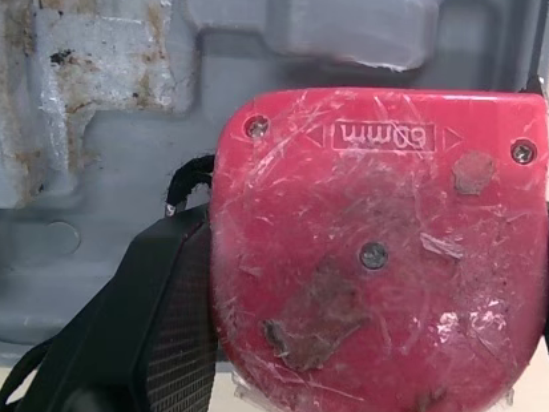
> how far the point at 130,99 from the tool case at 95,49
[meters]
0.011 m
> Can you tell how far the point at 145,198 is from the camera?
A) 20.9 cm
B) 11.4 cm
B
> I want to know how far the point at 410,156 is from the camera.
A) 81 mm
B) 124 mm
A
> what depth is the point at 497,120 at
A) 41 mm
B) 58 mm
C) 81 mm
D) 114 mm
C
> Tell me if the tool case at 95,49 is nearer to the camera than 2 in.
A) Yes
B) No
B
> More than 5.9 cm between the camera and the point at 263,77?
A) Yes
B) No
A
